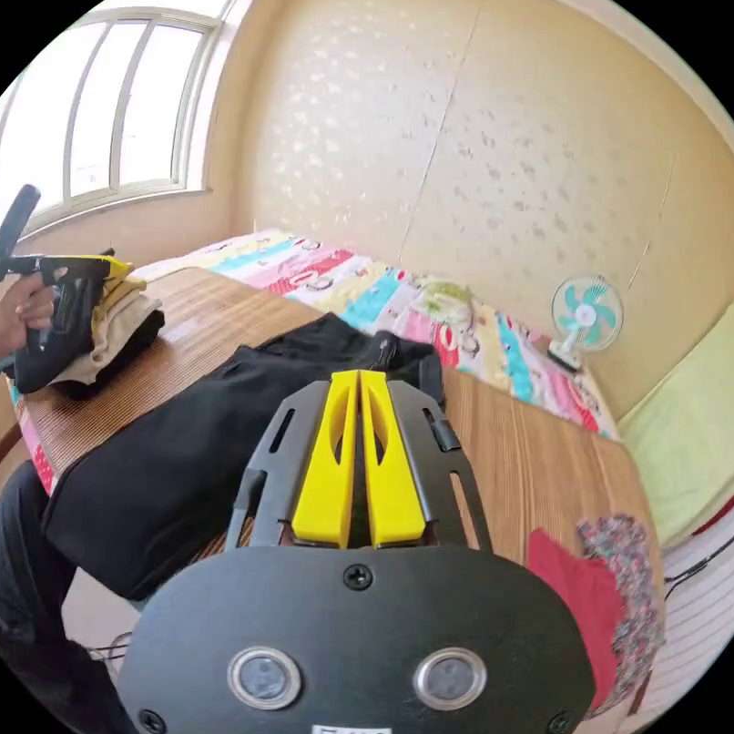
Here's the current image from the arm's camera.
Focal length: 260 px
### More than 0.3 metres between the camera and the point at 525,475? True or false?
true

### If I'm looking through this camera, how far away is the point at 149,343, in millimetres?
579 millimetres.

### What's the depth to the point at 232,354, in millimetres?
About 637 millimetres.

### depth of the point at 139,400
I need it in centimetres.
Around 44.5 centimetres.

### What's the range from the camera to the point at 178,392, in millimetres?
It's about 498 millimetres away.

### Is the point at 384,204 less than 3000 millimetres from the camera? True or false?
true

